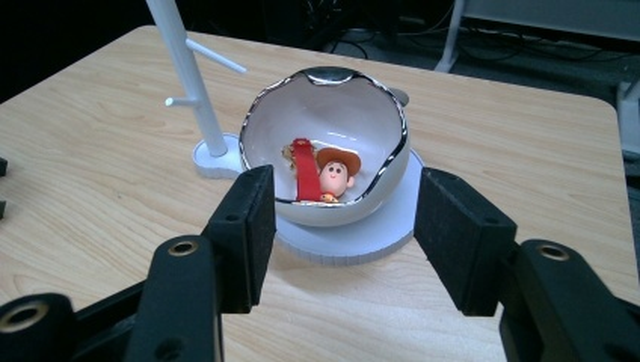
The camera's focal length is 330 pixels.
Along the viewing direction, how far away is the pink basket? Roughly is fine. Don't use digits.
No pink basket in view

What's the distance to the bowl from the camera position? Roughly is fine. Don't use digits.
Twenty-nine centimetres

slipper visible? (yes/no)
No

